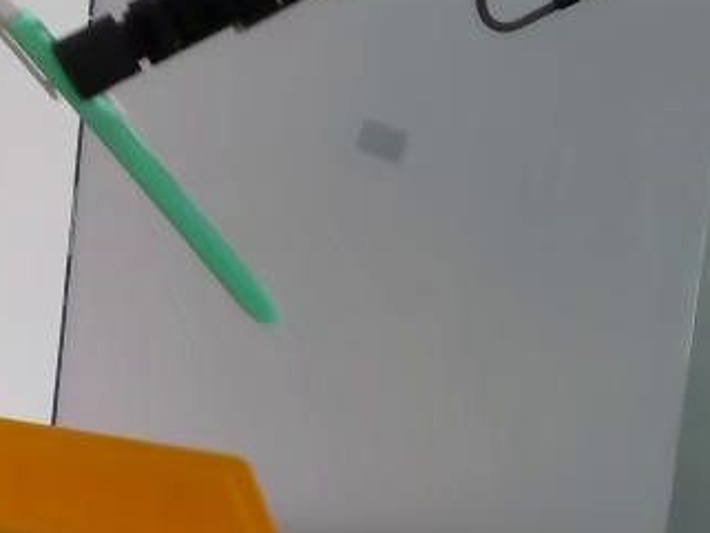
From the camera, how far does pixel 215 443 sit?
33.67 inches

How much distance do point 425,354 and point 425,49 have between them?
185 mm

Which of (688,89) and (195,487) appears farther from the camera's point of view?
(688,89)

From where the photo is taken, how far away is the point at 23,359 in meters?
0.838

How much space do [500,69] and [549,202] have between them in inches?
3.33

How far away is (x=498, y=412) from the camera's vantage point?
2.678ft

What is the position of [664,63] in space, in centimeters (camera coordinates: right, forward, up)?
(18.2, 79.1, 12.0)

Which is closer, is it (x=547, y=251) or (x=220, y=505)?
(x=220, y=505)

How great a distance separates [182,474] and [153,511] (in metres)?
0.018

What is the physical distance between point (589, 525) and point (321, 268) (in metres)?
0.228

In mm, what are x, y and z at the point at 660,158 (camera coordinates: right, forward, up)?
(180, 794, 64)

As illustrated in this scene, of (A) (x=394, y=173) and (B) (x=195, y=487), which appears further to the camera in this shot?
(A) (x=394, y=173)

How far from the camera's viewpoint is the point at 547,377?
2.658 feet

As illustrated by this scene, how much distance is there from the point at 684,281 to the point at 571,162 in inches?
3.86

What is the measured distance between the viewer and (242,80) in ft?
2.765

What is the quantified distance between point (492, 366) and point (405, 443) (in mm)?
73

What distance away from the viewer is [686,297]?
796 mm

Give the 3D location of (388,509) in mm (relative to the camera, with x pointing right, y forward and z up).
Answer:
(21, 832, -152)

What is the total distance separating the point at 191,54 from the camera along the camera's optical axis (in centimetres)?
84.8

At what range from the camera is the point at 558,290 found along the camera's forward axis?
0.807 meters

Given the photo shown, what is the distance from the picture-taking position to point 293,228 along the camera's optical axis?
83.9 centimetres
